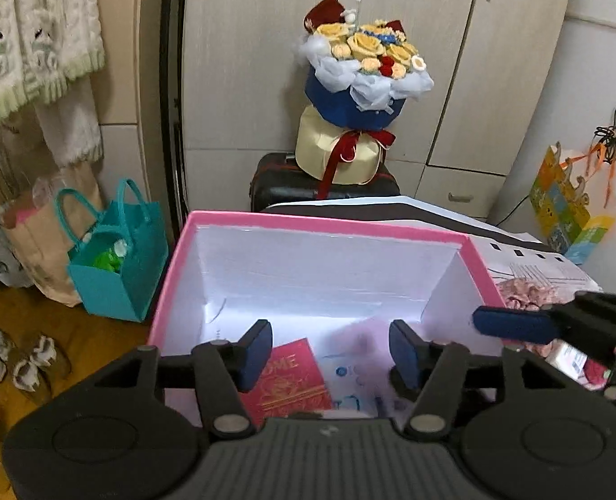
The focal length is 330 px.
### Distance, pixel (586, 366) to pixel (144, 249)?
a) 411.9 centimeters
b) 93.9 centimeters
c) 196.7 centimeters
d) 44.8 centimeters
b

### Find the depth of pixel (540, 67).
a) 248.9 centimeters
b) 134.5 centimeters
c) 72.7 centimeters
c

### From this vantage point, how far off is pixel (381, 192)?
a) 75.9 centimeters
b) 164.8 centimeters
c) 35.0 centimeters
a

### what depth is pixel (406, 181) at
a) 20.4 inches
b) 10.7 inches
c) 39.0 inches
c

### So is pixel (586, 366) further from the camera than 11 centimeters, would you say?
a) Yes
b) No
a

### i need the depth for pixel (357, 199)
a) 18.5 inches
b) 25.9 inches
a

